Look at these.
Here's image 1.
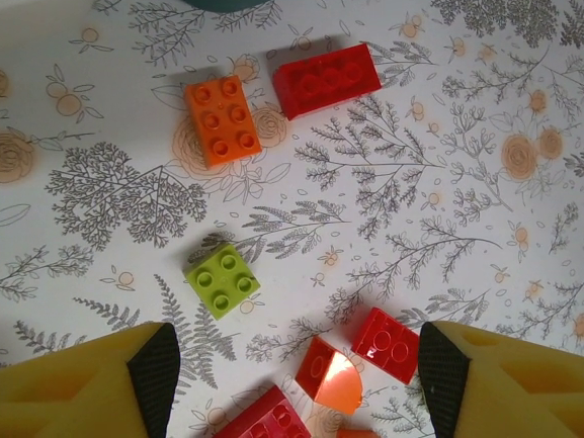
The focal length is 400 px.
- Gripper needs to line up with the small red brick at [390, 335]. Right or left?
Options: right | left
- right
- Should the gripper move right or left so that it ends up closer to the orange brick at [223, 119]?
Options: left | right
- left
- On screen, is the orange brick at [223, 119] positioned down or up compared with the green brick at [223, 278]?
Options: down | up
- up
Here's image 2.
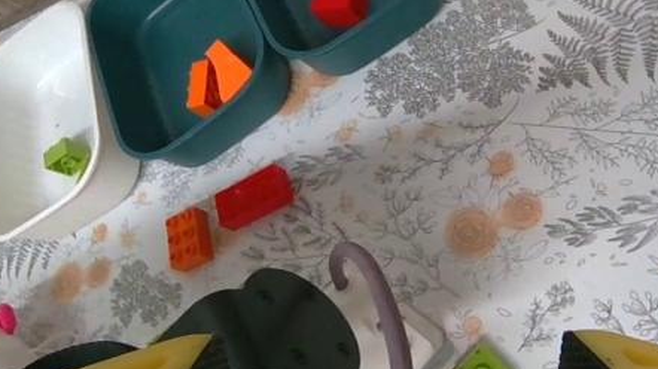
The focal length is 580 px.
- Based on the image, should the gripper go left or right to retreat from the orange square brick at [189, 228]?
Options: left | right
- right
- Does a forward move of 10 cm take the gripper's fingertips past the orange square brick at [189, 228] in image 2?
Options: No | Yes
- No
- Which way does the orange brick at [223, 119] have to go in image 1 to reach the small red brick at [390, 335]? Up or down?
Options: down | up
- down
